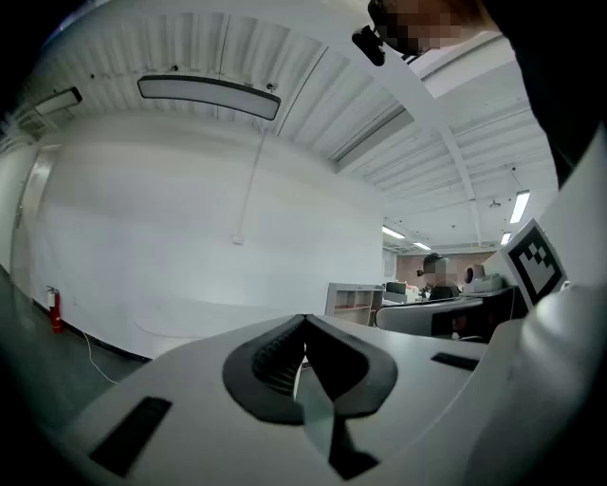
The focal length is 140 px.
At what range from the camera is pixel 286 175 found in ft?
4.543

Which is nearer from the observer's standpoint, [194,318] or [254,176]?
[194,318]

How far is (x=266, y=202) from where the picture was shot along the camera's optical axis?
1.280 meters

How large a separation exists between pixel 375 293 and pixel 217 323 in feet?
5.752

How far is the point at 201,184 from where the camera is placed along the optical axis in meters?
1.033

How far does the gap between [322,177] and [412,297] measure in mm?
3414

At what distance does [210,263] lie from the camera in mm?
1037

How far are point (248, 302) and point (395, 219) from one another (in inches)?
128.67

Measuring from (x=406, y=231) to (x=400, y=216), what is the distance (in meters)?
0.961

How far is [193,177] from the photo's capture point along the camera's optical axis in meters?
1.003

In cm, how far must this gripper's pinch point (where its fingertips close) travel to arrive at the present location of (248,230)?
120.2

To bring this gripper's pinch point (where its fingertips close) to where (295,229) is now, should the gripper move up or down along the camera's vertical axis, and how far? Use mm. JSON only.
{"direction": "up", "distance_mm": 195}

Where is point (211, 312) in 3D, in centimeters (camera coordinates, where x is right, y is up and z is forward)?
(-64.9, -48.7, 85.0)

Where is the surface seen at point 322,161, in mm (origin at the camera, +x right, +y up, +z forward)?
(229, 1003, 1605)

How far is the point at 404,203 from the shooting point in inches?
87.02

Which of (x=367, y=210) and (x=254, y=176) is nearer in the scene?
(x=254, y=176)

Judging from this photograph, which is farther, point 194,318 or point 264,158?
point 264,158

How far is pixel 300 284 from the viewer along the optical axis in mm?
1356

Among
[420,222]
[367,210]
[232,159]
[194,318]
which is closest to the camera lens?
[194,318]

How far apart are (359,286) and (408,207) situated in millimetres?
1876

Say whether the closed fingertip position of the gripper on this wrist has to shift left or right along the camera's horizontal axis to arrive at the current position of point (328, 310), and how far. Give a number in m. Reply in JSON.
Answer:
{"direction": "right", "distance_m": 0.249}

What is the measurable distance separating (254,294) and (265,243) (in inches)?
18.12

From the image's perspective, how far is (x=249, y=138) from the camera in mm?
1236

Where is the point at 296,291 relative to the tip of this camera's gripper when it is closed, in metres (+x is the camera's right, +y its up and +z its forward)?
(-0.083, -0.409, 1.222)

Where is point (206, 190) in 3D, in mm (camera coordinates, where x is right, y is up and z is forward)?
(-841, 460, 1050)

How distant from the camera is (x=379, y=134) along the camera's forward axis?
3.615 ft

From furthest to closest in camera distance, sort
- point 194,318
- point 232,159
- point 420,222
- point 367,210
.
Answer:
point 420,222, point 367,210, point 232,159, point 194,318
